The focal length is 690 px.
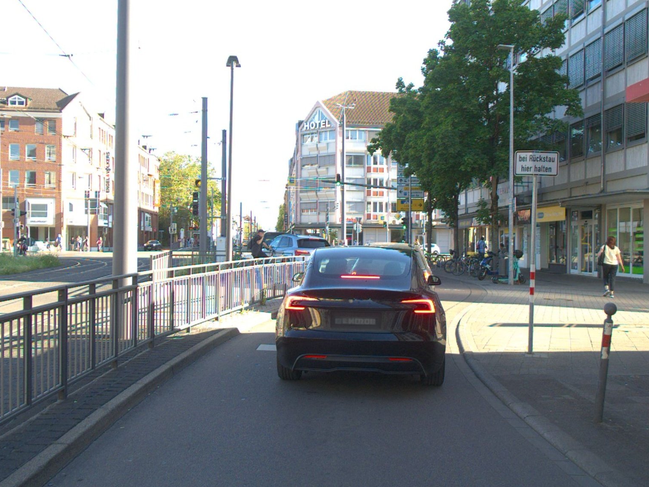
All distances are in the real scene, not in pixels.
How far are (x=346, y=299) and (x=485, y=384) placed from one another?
6.41 ft

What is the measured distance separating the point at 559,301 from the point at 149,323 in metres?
12.5

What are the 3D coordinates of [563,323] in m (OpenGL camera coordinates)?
(4.54, -1.44, -13.16)

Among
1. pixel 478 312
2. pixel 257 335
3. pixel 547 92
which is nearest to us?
pixel 257 335

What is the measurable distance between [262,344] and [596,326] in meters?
6.35

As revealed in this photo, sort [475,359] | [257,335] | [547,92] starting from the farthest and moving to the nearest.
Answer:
[547,92], [257,335], [475,359]

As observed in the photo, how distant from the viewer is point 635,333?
11736 millimetres

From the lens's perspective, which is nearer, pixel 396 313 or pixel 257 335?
pixel 396 313

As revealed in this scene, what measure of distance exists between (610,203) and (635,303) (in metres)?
11.7

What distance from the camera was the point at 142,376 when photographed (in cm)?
706

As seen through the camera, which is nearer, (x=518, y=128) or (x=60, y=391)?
(x=60, y=391)

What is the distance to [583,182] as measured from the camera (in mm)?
31618

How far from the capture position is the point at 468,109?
27.5m

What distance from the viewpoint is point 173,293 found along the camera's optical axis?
942cm

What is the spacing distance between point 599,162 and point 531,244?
9152 millimetres

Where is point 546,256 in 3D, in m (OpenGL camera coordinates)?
(11.70, -0.64, -36.56)

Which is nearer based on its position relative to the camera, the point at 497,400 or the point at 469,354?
the point at 497,400

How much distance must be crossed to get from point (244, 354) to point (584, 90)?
89.1 feet

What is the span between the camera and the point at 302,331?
6.96 meters

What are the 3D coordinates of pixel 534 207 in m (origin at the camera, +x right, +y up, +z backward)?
(10.30, 1.67, -34.09)

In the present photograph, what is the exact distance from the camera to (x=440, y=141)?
27.8 m

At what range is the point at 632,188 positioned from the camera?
27.4m

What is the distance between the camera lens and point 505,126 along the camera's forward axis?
27.8 meters
